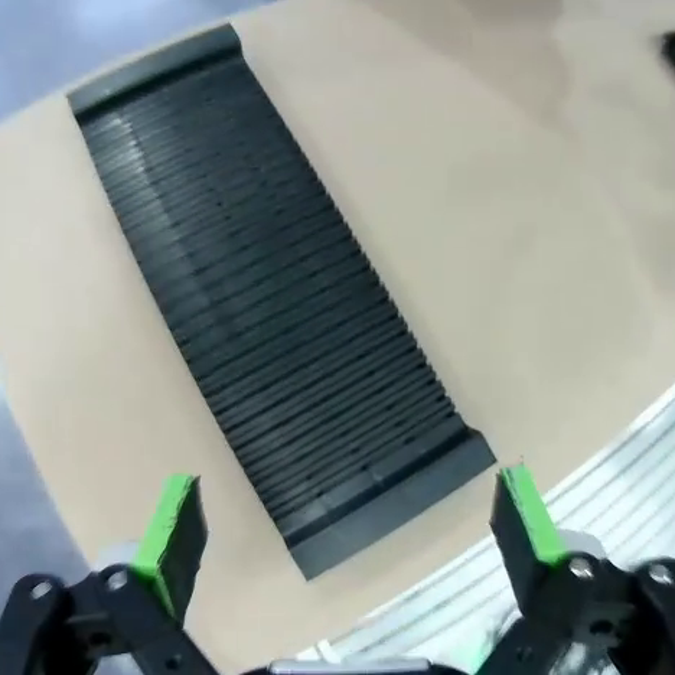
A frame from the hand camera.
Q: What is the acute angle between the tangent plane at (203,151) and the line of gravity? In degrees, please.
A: 89 degrees
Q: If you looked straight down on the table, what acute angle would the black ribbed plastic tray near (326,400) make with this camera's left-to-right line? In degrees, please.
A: 60 degrees
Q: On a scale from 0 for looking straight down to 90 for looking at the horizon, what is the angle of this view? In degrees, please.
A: 13 degrees
